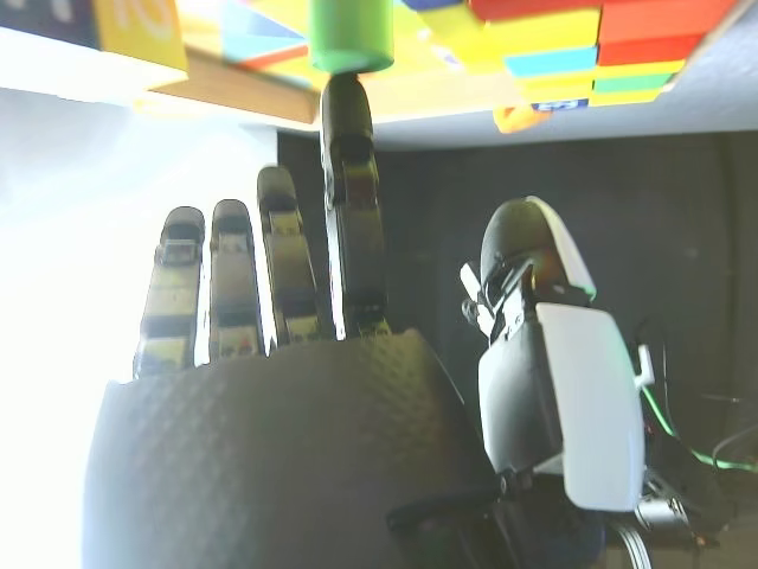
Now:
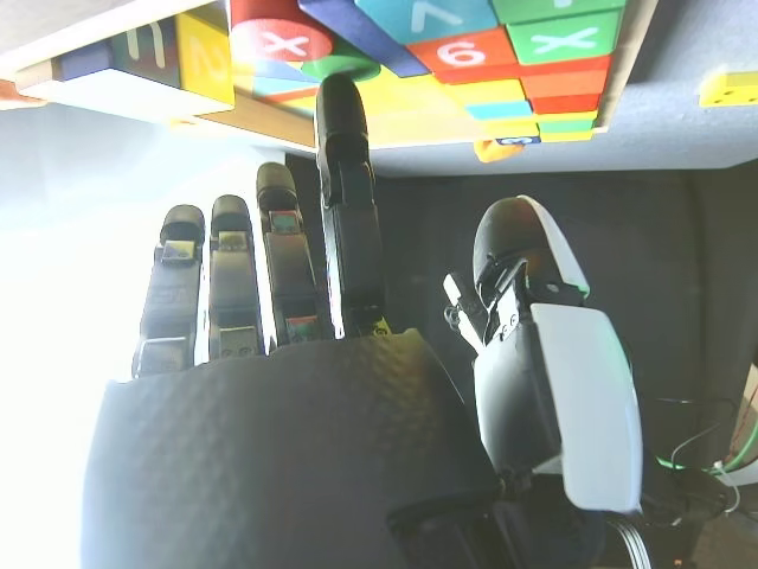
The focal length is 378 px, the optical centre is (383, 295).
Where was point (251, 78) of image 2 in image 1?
[219, 38]
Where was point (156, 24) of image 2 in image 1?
out of view
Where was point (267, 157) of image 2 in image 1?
[257, 138]
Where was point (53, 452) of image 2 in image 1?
[46, 471]
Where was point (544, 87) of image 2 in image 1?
[626, 23]
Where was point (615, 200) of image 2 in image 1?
[641, 169]
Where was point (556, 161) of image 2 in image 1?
[581, 128]
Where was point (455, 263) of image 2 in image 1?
[468, 243]
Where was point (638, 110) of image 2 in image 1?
[699, 62]
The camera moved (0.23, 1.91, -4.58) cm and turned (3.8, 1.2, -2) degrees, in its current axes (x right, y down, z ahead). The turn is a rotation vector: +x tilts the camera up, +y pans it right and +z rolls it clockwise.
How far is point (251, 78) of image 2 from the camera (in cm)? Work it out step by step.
Match in image 1: (219, 38)
Lens distortion: too large to triangulate
Depth ≈ 22.6 cm
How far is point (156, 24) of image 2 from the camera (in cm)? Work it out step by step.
Match in image 1: out of view, so can't triangulate
Depth ≈ 14.2 cm
